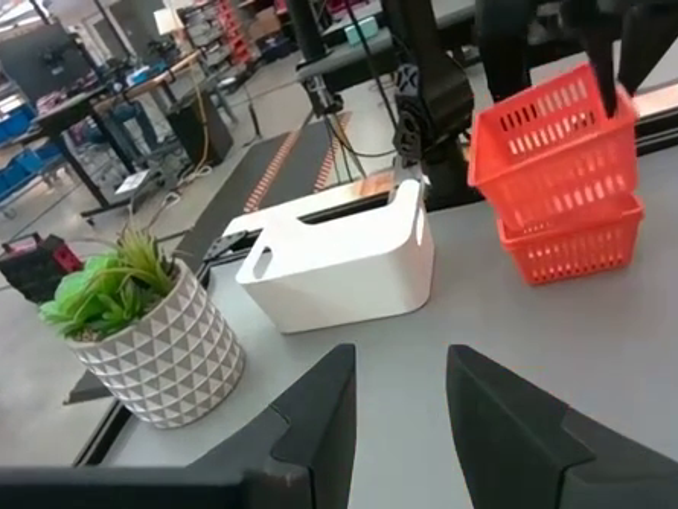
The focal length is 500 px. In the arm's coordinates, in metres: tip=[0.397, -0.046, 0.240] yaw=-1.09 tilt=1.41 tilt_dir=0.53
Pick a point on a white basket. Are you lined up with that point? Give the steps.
White basket: pixel (334, 273)
Spot straight below the gripper: below the image
Offset right in the image: about -0.090 m
Offset up in the image: about 0.358 m
Image right, in the arm's axes = (cos(yaw), sin(yaw)) = (cos(-1.09), sin(-1.09)) = (0.462, -0.887)
Image up, in the arm's axes = (-sin(yaw), cos(yaw)) = (0.887, 0.462)
Move = offset right * image right + offset up * image up = -0.090 * (0.462, -0.887) + 0.358 * (0.887, 0.462) = (0.276, 0.245) m
Target = tip + move = (0.397, -0.046) + (0.276, 0.245) = (0.673, 0.199) m
Distance to move = sqrt(0.276^2 + 0.245^2) = 0.369 m
Lined up (within 0.02 m)? 0.369 >= 0.02, so no
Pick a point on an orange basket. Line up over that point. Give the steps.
Orange basket: pixel (558, 252)
Spot straight below the gripper: below the image
Offset right in the image: about 0.123 m
Offset up in the image: about 0.326 m
Image right, in the arm's axes = (cos(yaw), sin(yaw)) = (cos(-1.09), sin(-1.09)) = (0.462, -0.887)
Image up, in the arm's axes = (-sin(yaw), cos(yaw)) = (0.887, 0.462)
Move = offset right * image right + offset up * image up = 0.123 * (0.462, -0.887) + 0.326 * (0.887, 0.462) = (0.346, 0.042) m
Target = tip + move = (0.397, -0.046) + (0.346, 0.042) = (0.743, -0.004) m
Distance to move = sqrt(0.346^2 + 0.042^2) = 0.349 m
Lined up before moving (within 0.02 m)? 0.349 >= 0.02, so no
